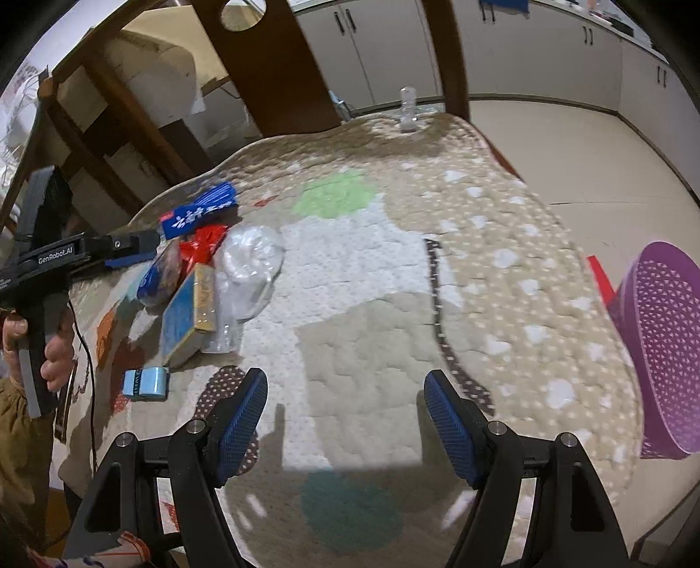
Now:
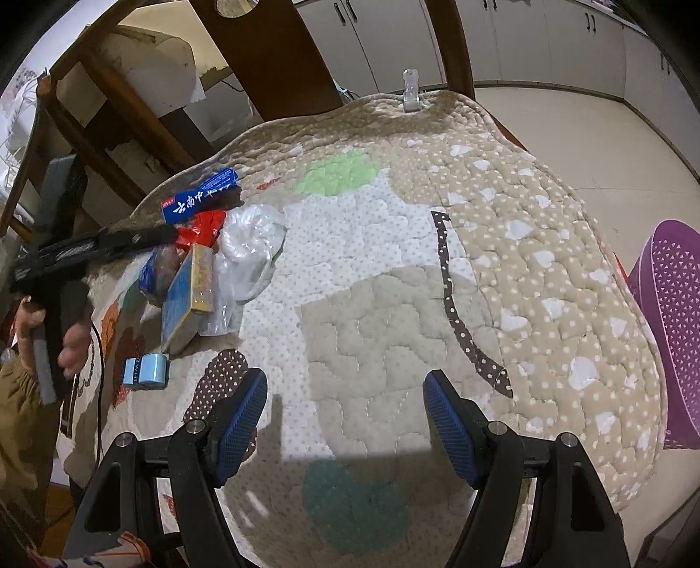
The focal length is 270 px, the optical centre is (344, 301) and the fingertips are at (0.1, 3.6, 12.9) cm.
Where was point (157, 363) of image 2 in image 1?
[157, 376]
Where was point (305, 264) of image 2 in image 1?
[303, 287]
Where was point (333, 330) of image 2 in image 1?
[330, 351]
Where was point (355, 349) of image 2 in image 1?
[350, 369]
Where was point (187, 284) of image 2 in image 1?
[189, 302]
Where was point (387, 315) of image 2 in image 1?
[380, 338]
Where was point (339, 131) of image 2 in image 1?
[336, 151]
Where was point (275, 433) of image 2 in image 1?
[277, 446]
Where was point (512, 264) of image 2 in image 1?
[498, 292]
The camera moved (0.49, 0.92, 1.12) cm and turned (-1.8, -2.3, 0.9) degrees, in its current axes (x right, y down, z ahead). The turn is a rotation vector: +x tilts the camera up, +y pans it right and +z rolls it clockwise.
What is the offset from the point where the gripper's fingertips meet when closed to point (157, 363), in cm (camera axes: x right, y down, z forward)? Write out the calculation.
Same point in image 1: (157, 376)
Lens distortion: large, but it mostly cancels out here
Corrected for the turn = (157, 376) rotated by (1.8, 2.3, -0.9) degrees = (175, 368)
Disparity in x = 175 - 157 = 18 px
Pixels from centre = 175 - 344 = -169 px
Depth = (focal length × move right - pixels from centre × move ahead) / disparity = (270 × 0.49 - (-169) × 1.12) / 18 = (132.3 - (-189.28)) / 18 = 321.58 / 18 = 17.9 cm
Right of the camera ≈ -15.4 cm
Down from the camera ≈ 5.0 cm
Offset = (right, down, depth) - fingertips = (-15.4, 5.0, 17.9) - (0.1, 3.6, 12.9) = (-15.5, 1.4, 5.0) cm
Between the fingers? no
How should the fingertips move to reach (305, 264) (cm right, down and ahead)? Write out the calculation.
Same point in image 1: (303, 287)
Lens distortion: small
Corrected for the turn = (303, 287) rotated by (1.8, 2.3, -0.9) degrees = (314, 279)
Disparity in y = 279 - 264 = 15 px
Pixels from centre = 279 - 301 = -22 px
Depth = (focal length × move down - pixels from centre × move ahead) / disparity = (270 × 0.92 - (-22) × 1.12) / 15 = (248.4 - (-24.64)) / 15 = 273.04 / 15 = 18.2 cm
Right of the camera = (x - centre x) × depth / focal length = (305 - 344) × 18.2 / 270 = -2.6 cm
Down from the camera = (y - centre y) × depth / focal length = (264 - 301) × 18.2 / 270 = -2.5 cm
Offset = (right, down, depth) - fingertips = (-2.6, -2.5, 18.2) - (0.1, 3.6, 12.9) = (-2.7, -6.1, 5.3) cm
Between the fingers? no
